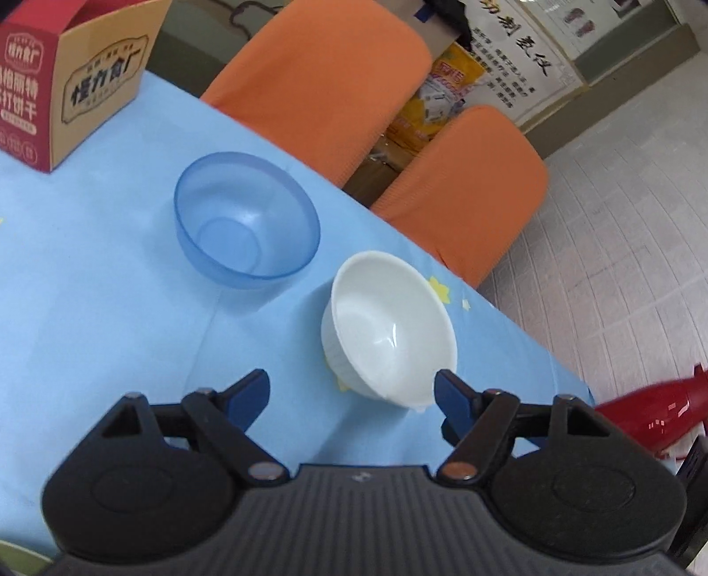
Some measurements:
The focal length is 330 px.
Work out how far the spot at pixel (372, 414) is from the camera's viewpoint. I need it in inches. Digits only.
9.1
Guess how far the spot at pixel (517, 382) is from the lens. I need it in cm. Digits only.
39.1
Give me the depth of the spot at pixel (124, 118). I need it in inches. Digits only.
7.6
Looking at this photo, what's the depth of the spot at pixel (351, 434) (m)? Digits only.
0.213
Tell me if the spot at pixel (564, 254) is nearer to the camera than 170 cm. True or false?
true
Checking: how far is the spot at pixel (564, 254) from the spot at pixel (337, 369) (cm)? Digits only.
88.4
